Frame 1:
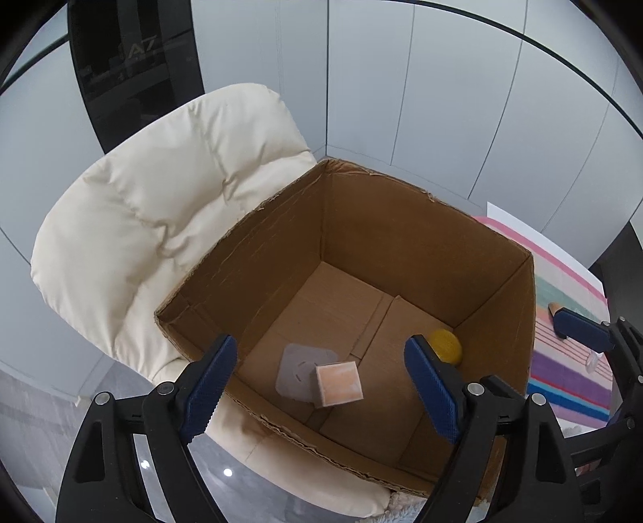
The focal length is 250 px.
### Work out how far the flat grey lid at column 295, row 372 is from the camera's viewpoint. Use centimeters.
32.0

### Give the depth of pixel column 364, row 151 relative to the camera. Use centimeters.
127.8

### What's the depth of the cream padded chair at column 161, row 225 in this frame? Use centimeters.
29.9

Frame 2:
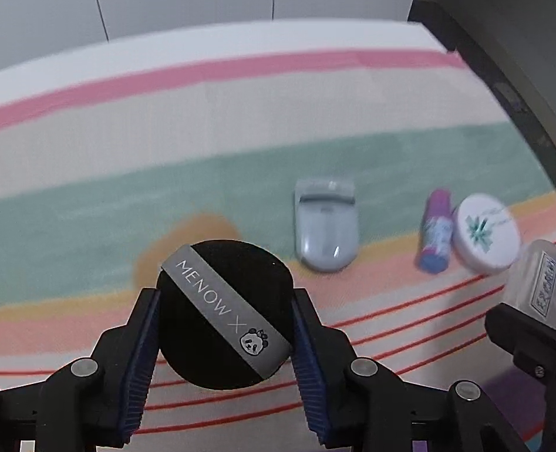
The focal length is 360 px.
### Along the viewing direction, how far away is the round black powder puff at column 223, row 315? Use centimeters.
10.9

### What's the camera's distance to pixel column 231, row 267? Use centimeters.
12.1

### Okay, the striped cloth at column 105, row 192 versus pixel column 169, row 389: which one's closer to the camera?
pixel column 169, row 389

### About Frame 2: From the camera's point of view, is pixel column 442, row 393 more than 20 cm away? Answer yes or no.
No.

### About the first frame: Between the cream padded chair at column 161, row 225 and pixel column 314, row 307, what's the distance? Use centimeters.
27.7

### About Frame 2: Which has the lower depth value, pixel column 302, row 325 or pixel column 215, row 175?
pixel column 302, row 325

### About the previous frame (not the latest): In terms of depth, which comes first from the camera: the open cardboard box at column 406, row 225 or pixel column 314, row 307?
open cardboard box at column 406, row 225

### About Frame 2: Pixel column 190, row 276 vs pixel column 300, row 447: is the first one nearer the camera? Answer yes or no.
Yes.

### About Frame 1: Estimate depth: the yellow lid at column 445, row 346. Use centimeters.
31.0

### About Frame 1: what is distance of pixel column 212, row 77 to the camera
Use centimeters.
56.1

